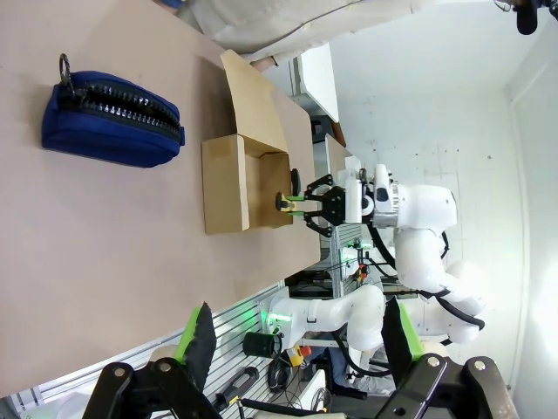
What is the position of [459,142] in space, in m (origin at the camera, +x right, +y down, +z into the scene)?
(1.982, -0.784, 3.015)

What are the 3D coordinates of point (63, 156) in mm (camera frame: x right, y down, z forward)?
(-276, -74, 333)

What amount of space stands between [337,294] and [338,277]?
5.19 inches

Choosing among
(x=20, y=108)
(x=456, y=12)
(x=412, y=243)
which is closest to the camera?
(x=20, y=108)

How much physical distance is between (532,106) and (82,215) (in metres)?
3.353

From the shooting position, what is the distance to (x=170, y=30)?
522mm

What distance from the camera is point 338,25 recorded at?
66.6 centimetres

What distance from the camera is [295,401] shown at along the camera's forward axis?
1.031 metres

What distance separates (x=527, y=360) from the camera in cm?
254.3

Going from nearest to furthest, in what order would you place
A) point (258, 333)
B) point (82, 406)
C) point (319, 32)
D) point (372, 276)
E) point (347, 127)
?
point (82, 406) < point (319, 32) < point (258, 333) < point (372, 276) < point (347, 127)

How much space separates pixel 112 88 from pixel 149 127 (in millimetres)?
72

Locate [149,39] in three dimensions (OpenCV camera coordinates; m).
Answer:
(-0.231, -0.311, 0.471)

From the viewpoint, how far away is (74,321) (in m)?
0.328

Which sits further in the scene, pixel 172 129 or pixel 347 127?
pixel 347 127

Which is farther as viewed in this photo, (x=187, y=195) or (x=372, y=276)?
(x=372, y=276)

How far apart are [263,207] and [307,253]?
35.2 cm

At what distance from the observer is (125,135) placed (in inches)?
13.06

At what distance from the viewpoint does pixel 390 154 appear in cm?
336.6

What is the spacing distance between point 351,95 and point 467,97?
4.382 ft

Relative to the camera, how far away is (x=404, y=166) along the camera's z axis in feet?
10.896

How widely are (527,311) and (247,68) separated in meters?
3.872

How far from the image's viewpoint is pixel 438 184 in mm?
3174

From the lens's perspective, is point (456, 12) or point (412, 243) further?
point (456, 12)
